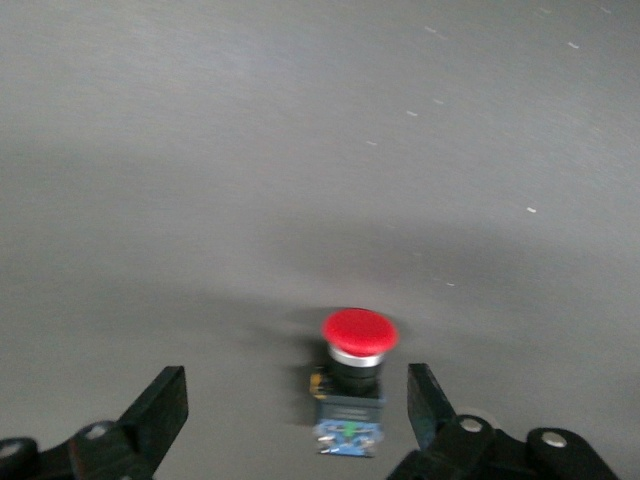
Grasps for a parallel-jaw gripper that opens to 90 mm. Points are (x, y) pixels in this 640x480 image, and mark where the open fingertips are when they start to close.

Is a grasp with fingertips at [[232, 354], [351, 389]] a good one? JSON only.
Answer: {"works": false, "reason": "finger_hits_object"}

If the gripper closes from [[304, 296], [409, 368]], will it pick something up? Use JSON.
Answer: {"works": true}

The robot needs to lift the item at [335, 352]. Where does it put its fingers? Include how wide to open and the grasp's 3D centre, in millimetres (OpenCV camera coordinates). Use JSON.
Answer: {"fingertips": [[294, 367], [398, 380]], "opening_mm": 61, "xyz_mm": [14, 76, 226]}

